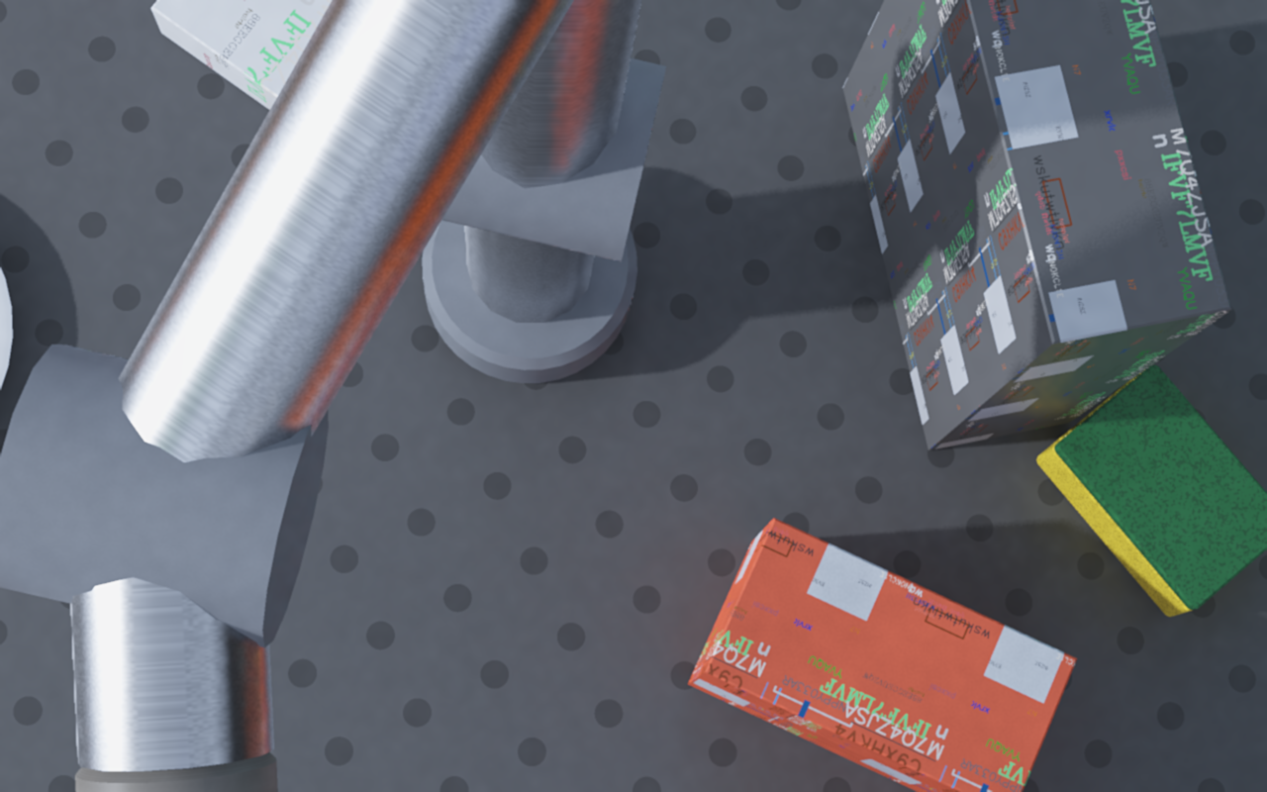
In the depth comparison of the box near <1029, 205> and the surface at <675, 286>, the closer one is the box near <1029, 205>.
The picture puts the sponge near <1161, 492> at a depth of 87.3cm.
The surface at <865, 0> sits 94.5cm from the camera.
